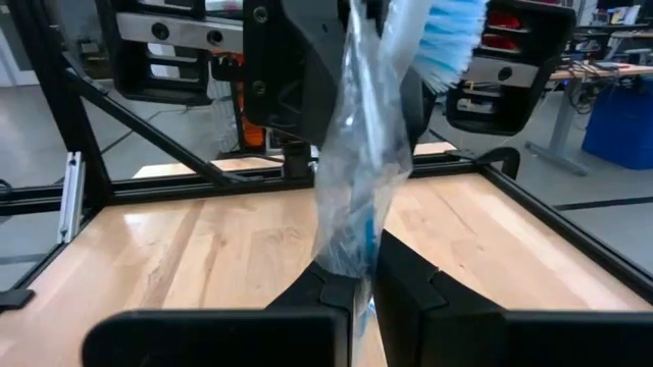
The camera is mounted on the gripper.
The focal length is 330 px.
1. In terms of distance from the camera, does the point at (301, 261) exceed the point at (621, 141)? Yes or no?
no
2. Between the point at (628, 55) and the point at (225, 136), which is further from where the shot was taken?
point at (628, 55)
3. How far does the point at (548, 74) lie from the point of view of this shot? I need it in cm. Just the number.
14.3
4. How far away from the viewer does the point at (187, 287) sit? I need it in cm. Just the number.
40.2
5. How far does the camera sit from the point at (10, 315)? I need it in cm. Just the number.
37.2
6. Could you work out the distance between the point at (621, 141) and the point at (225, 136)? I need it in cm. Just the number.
327.3
